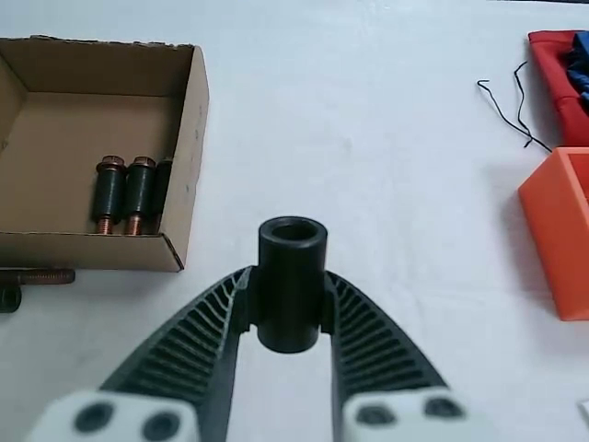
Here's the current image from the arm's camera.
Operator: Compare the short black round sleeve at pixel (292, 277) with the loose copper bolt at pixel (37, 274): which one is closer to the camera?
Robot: The short black round sleeve
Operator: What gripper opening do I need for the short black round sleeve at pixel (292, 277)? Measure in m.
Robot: 0.021 m
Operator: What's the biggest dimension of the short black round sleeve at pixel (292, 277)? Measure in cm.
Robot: 4.5 cm
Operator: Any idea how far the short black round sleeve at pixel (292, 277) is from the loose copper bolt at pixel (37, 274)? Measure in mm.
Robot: 211 mm
